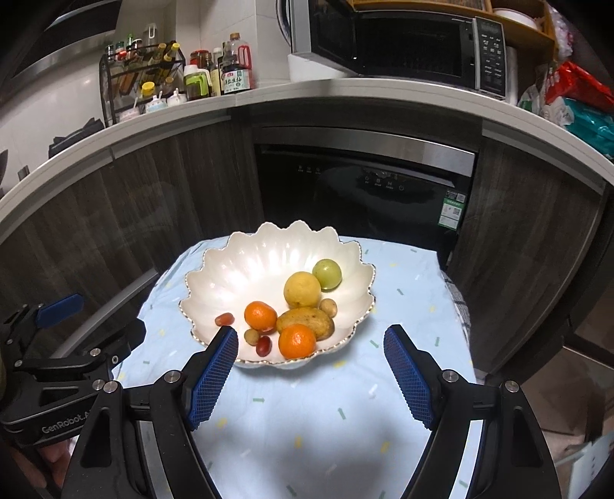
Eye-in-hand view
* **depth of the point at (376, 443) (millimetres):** 198
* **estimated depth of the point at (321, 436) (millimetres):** 213
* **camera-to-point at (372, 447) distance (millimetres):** 195
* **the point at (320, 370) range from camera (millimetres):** 281
